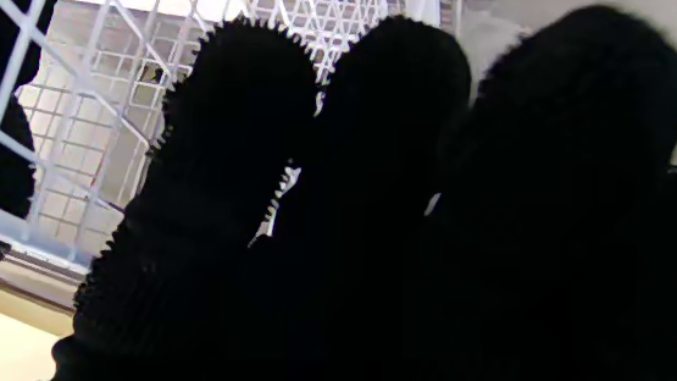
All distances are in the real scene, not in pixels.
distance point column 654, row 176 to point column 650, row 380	0.020 meters
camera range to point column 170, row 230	0.078 meters
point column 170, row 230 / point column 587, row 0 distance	0.256 meters
